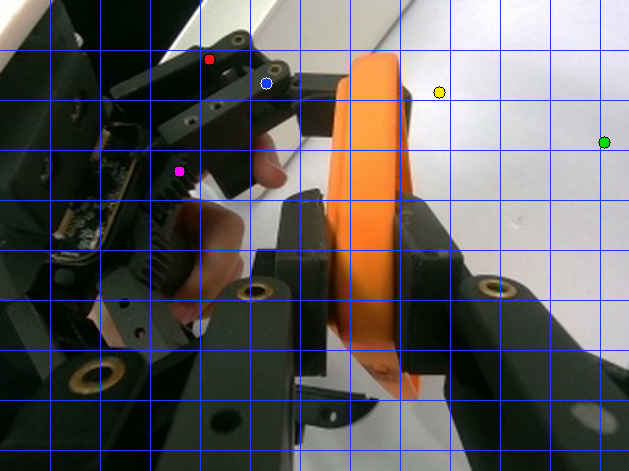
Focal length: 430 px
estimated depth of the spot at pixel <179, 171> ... 15 cm
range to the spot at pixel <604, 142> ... 21 cm
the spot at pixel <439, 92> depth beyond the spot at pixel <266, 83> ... 13 cm
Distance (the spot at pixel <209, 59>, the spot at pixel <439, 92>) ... 17 cm
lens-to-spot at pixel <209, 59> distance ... 17 cm
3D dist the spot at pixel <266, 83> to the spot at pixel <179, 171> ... 4 cm
